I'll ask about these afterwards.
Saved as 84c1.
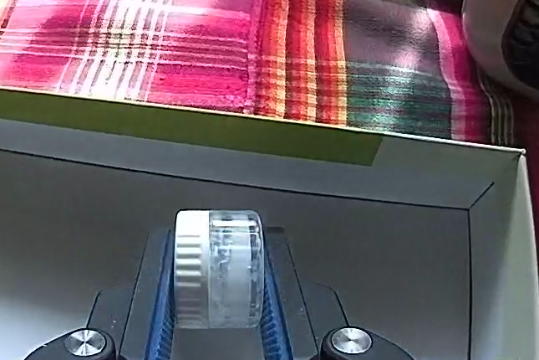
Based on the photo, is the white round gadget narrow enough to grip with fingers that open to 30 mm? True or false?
true
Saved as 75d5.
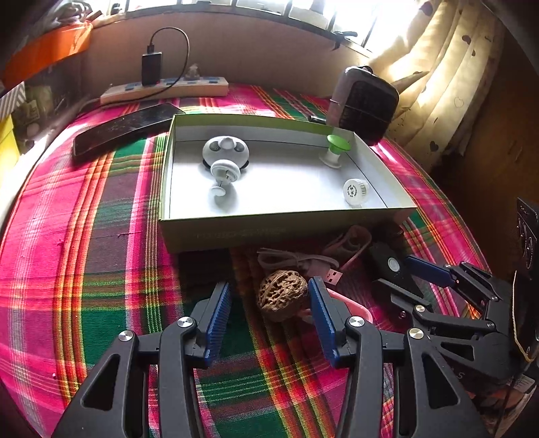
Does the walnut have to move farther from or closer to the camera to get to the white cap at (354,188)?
farther
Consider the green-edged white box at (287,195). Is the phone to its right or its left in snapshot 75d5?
left
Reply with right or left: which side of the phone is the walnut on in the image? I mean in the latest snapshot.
right
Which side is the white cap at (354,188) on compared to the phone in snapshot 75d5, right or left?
right
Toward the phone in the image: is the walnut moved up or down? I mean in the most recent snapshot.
up
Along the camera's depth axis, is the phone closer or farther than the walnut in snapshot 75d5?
farther
